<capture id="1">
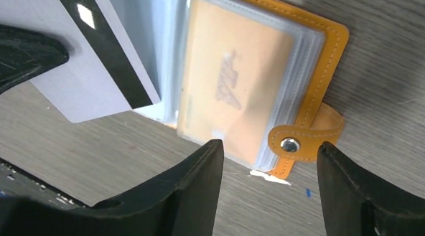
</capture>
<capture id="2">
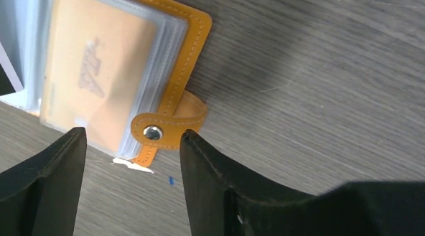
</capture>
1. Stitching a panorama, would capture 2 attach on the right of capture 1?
Yes
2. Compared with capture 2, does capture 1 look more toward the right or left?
Left
